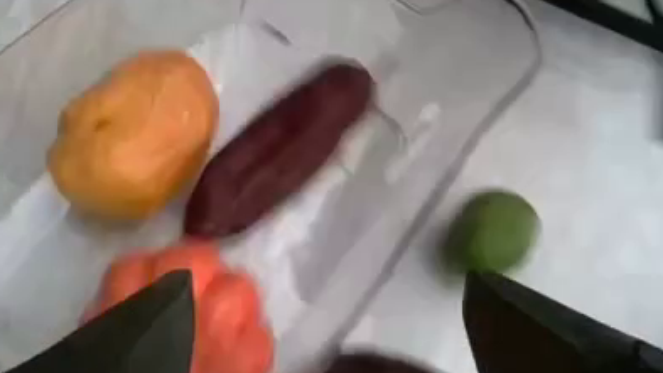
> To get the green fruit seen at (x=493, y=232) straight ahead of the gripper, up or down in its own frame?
Down.
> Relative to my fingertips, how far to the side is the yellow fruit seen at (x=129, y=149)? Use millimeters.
Left 70 mm.
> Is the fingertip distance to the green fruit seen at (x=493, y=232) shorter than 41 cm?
Yes.
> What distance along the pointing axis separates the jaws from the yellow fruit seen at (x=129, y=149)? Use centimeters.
11.4 cm.
